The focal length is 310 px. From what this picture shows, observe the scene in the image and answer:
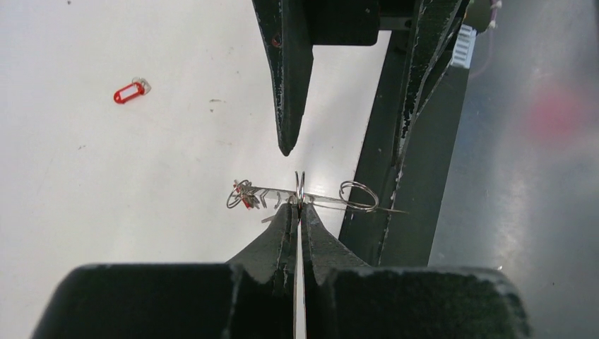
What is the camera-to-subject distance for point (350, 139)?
45.1 centimetres

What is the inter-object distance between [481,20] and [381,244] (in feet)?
1.26

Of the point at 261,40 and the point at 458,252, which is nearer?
the point at 458,252

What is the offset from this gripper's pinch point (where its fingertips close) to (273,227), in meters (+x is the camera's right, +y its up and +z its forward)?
(-0.009, -0.001, -0.041)

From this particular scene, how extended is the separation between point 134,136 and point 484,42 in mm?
556

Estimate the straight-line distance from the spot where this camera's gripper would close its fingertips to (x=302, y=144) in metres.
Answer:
0.31

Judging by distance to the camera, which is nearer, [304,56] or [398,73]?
[304,56]

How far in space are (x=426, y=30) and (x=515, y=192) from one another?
414mm

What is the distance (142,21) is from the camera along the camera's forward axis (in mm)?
487

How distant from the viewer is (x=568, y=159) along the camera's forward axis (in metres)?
0.44

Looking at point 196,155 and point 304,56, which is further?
point 196,155

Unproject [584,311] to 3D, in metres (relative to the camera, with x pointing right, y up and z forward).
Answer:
(0.379, -0.187, 0.409)

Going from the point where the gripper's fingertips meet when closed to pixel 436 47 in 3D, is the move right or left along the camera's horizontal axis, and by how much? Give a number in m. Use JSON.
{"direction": "right", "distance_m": 0.055}

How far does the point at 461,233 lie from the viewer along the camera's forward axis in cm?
42.8

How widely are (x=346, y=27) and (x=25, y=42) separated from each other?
579 mm

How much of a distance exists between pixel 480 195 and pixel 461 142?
0.08 meters

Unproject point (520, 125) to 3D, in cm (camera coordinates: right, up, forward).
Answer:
(32.2, 7.0, 45.0)

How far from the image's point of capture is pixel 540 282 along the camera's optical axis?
0.41 metres

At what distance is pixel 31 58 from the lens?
0.48 meters

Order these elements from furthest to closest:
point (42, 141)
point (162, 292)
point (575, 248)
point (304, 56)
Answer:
point (42, 141), point (575, 248), point (304, 56), point (162, 292)

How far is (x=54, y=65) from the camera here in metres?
0.48

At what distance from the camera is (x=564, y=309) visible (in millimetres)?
409

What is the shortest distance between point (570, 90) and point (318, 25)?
1.593 feet

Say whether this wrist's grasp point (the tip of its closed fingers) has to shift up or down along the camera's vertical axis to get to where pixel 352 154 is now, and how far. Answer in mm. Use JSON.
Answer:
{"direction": "up", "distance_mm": 45}

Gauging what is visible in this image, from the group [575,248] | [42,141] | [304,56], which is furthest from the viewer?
[42,141]

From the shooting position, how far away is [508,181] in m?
0.44

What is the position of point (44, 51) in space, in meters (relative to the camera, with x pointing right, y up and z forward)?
(-0.413, 0.194, 0.483)
